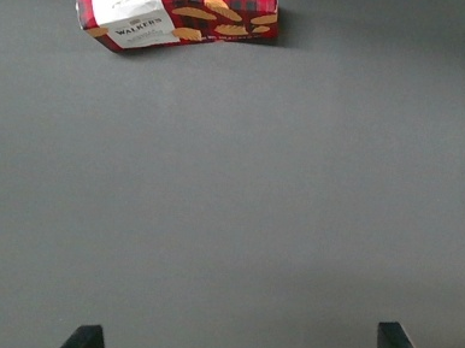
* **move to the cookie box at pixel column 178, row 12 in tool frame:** 89 millimetres to the left, then 174 millimetres up, then 384 millimetres forward
